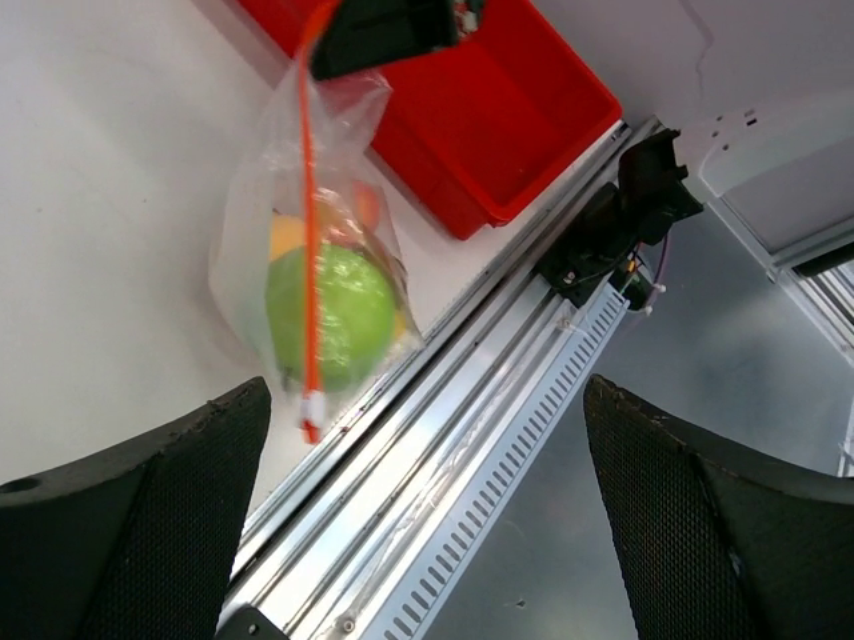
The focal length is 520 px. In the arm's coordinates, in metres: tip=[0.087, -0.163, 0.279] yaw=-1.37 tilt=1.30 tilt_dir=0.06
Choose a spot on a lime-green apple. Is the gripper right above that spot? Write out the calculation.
Lime-green apple: pixel (344, 359)
Where the gripper would land: (270, 477)
Error right in the picture ≈ 0.004 m
Error up in the picture ≈ 0.041 m
Picture right, in the arm's axes = (cos(yaw), sin(yaw)) = (cos(-1.37), sin(-1.37)) = (0.199, -0.980)
Picture up, in the arm's axes = (-sin(yaw), cos(yaw)) = (0.980, 0.199)
Move = error right × picture right + error up × picture up = 0.004 × (0.199, -0.980) + 0.041 × (0.980, 0.199) = (0.041, 0.004) m
New position = tip + move = (0.087, -0.163) + (0.041, 0.004) = (0.128, -0.159) m
Distance to move = √(0.041² + 0.004²) = 0.041 m
Lined up (within 0.02 m)? 0.041 ≥ 0.02, so no
